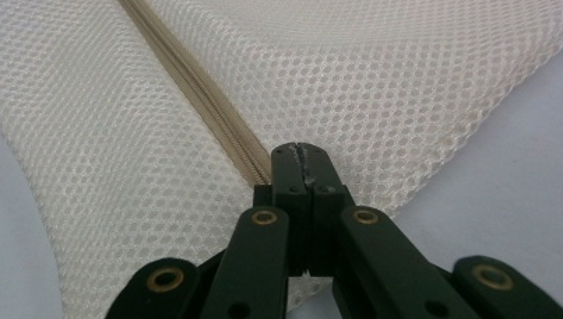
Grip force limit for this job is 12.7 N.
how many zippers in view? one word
One
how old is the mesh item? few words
Can't tell from the photo.
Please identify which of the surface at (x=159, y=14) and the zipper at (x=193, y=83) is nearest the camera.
The zipper at (x=193, y=83), by the look of it.
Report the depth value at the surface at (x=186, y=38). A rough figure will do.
13cm from the camera.
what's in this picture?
A dark gripper with brass-colored pivots is in front of a white mesh fabric item with a tan zipper, lying on a pale surface.
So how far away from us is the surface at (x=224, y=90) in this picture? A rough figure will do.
The camera is 11cm from the surface at (x=224, y=90).
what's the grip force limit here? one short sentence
The grip force limit is 12.7 N.
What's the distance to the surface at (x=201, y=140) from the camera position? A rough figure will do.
The camera is 10cm from the surface at (x=201, y=140).
